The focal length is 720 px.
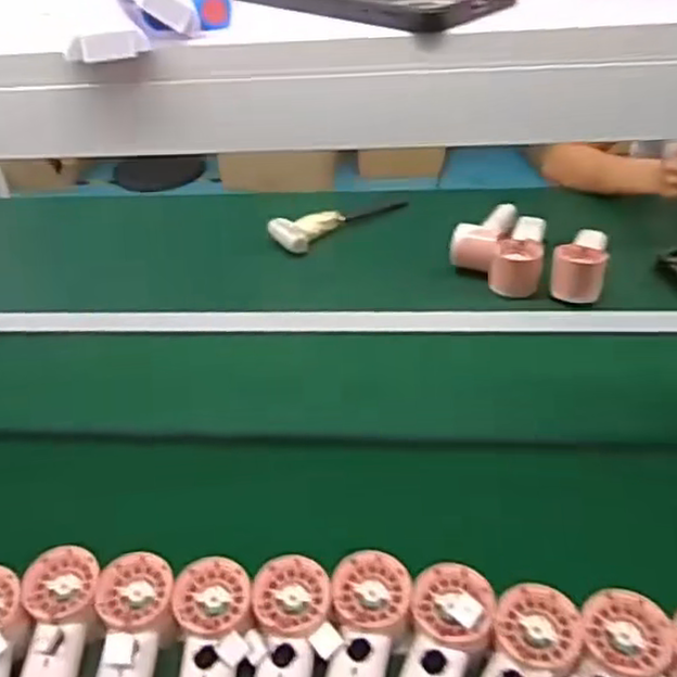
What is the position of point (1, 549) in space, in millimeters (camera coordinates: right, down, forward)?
(-534, 333, 1121)

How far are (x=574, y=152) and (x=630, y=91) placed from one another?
0.903 feet

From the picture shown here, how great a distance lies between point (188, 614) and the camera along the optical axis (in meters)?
0.58

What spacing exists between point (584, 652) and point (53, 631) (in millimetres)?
413

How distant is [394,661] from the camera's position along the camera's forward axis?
56.8 centimetres

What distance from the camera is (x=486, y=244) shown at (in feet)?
3.33

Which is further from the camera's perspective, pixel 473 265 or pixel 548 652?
pixel 473 265

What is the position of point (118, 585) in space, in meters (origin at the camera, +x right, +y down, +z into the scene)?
(-0.184, 0.206, 0.596)

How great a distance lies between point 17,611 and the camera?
0.59 metres

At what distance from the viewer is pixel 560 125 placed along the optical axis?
56.23 inches

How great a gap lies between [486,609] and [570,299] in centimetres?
52.8

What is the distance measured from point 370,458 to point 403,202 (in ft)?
1.46

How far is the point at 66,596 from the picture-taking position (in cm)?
60.2

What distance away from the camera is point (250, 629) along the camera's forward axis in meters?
0.57

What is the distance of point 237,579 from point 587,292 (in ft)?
2.00

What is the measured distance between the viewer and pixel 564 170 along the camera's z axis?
1207 millimetres

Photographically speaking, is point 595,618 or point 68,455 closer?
point 595,618

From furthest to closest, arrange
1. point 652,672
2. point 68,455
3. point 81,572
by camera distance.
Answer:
point 68,455
point 81,572
point 652,672

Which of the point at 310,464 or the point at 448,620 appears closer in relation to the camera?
the point at 448,620

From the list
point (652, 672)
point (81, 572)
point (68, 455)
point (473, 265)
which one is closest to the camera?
point (652, 672)

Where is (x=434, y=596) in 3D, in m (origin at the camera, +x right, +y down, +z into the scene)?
(0.077, 0.207, 0.581)

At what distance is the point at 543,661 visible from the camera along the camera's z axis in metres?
0.54

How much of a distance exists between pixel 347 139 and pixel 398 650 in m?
1.29
